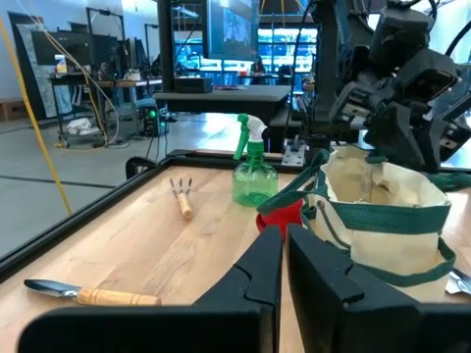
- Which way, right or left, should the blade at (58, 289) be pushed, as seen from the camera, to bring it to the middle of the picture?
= right
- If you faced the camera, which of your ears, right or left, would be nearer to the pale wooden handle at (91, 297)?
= right
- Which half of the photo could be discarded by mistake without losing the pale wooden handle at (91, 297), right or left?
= right
